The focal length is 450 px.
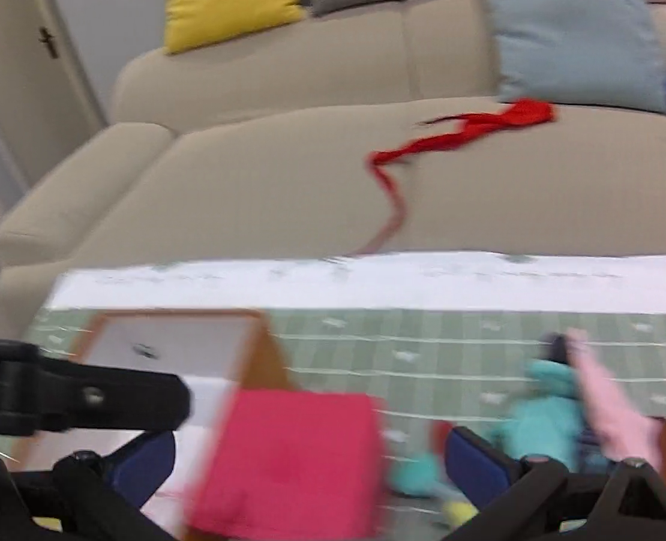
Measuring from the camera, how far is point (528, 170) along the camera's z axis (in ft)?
2.31

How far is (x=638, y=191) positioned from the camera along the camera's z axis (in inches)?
24.45

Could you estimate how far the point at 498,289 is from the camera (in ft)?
1.73

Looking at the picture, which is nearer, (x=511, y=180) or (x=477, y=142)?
(x=511, y=180)

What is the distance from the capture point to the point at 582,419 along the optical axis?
339 millimetres

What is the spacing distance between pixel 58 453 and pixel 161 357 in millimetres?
170

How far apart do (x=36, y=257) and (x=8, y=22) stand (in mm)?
2200

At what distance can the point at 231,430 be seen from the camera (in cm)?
31.0

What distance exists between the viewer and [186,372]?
51.0 cm

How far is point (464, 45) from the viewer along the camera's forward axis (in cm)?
101.9

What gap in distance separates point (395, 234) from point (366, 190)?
0.13m

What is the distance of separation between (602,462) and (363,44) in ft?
3.63

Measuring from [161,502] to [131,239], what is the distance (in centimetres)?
59.8

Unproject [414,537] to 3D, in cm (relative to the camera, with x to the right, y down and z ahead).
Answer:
(7.1, 22.0, 32.4)

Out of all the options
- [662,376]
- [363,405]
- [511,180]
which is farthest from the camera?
[511,180]

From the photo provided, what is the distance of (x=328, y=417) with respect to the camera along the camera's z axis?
0.997 feet

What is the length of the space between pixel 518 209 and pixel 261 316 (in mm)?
448

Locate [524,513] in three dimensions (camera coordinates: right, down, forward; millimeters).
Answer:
(35, 42, 66)

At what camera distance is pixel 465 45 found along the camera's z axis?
3.336ft

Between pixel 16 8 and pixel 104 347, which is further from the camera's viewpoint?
pixel 16 8

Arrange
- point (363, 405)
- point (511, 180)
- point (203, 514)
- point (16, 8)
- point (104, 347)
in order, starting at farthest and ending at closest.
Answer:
point (16, 8) > point (511, 180) > point (104, 347) > point (363, 405) > point (203, 514)

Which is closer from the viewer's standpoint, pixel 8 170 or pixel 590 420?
pixel 590 420

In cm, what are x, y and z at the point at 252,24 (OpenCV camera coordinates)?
(-21.8, -70.7, 113.1)
